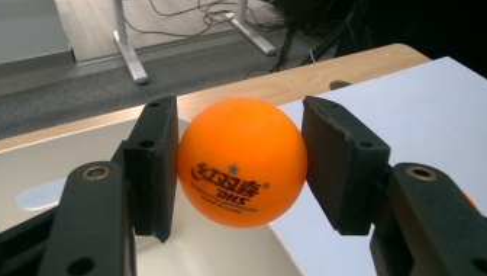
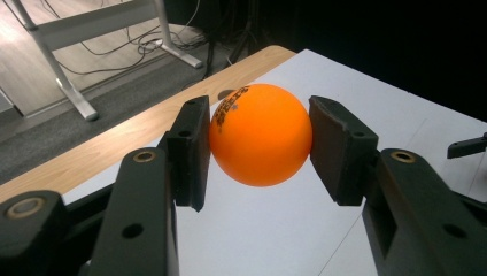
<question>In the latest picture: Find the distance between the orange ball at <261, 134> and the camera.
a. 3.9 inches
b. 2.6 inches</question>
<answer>a.</answer>
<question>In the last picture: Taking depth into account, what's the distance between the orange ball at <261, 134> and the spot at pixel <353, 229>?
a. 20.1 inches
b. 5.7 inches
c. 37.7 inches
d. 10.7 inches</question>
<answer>d.</answer>
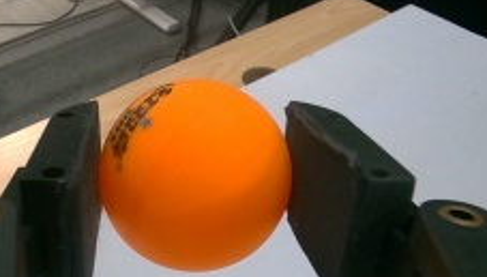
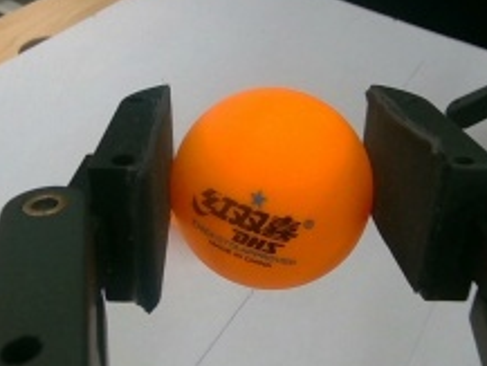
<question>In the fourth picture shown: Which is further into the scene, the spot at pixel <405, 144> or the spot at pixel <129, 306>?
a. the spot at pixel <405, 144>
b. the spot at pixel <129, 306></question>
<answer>b.</answer>
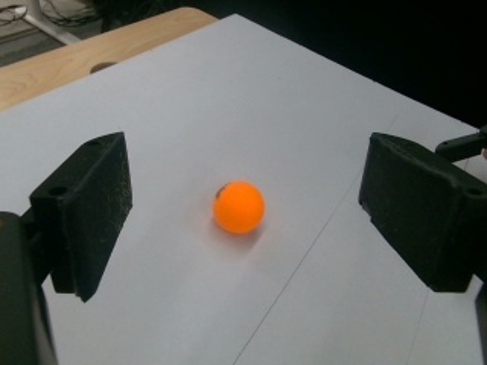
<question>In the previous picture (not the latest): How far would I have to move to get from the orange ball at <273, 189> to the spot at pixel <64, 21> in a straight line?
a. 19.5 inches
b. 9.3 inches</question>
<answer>a.</answer>
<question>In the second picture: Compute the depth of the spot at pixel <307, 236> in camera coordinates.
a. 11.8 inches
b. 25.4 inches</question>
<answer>a.</answer>
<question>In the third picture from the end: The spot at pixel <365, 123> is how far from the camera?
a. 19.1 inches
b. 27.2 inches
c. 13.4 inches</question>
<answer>a.</answer>
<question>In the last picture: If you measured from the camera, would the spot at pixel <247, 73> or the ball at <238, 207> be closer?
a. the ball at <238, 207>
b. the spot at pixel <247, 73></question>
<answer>a.</answer>
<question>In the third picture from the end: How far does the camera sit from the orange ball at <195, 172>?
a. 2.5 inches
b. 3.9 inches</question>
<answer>b.</answer>
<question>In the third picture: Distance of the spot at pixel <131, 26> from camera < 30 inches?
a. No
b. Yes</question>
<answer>a.</answer>
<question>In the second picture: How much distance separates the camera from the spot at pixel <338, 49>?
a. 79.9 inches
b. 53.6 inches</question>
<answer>b.</answer>
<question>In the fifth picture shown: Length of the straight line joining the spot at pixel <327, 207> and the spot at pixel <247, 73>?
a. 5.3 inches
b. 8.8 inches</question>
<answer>b.</answer>
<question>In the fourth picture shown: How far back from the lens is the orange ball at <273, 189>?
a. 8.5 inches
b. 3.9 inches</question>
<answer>b.</answer>
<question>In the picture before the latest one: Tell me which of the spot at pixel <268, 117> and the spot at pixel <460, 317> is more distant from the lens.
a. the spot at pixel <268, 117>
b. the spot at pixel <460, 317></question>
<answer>b.</answer>
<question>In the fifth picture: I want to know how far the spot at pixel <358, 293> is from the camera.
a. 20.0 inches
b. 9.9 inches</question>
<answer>b.</answer>
